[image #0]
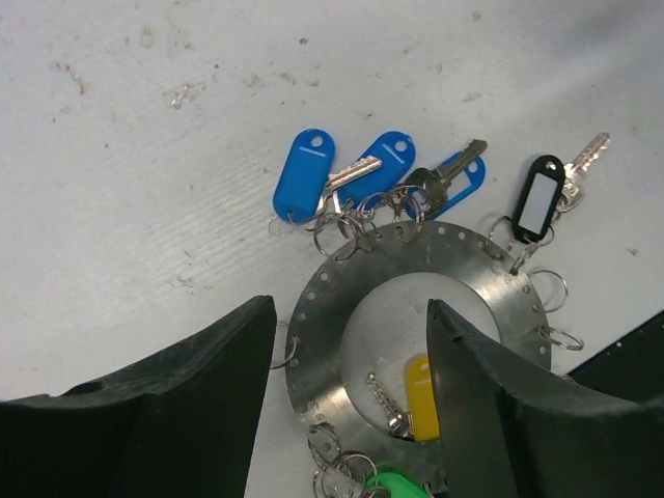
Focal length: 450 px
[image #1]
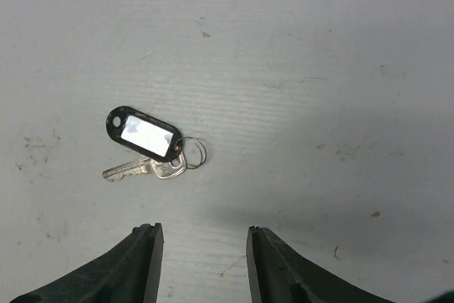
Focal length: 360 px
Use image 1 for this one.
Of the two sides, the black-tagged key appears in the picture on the left.
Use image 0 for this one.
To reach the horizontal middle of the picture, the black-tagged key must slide left.
